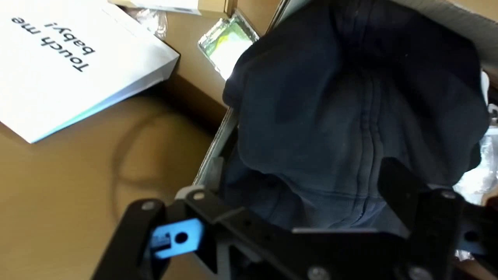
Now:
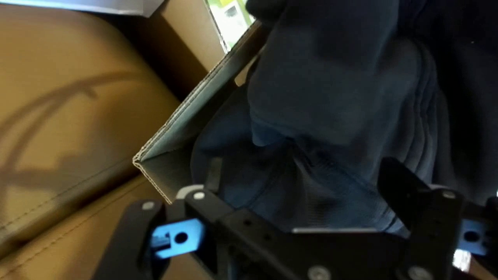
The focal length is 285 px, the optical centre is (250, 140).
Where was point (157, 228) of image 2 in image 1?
on the gripper
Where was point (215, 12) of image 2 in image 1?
[216, 62]
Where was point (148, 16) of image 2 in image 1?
[167, 78]
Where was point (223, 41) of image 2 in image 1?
hidden
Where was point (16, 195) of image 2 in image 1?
hidden
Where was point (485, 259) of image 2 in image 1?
on the gripper
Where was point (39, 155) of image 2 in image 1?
hidden
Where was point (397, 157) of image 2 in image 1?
[351, 170]
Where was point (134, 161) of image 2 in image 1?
hidden
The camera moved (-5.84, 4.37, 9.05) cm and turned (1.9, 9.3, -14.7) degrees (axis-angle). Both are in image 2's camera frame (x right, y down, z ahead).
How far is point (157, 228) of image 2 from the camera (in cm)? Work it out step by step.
In image 1: it moves with the camera, so can't triangulate
Depth by eye ~ 10.0 cm
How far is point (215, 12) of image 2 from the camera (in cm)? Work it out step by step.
In image 1: (216, 62)
Lens distortion: small
Without the rotation = (216, 62) rotated by (-1.9, -9.3, 14.7) degrees = (189, 58)
Parallax in y = 58 - 12 = 46 px
Pixels from centre = 58 - 140 = -82 px
Depth = (focal length * move down - pixels from centre * move ahead) / parallax = (285 * 4.37 - (-82) * 9.05) / 46 = (1245.45 - (-742.1)) / 46 = 1987.55 / 46 = 43.2 cm
